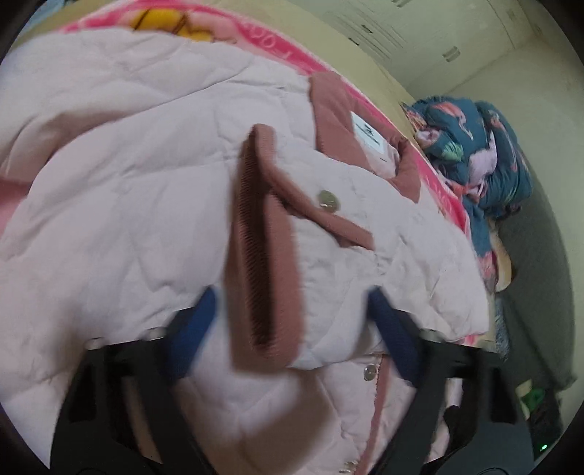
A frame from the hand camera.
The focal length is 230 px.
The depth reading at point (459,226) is 570 mm.
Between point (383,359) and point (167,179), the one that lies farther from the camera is point (383,359).
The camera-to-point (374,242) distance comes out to 142 mm.
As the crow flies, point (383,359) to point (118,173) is 237 mm.
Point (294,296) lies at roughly 94 mm from the camera.
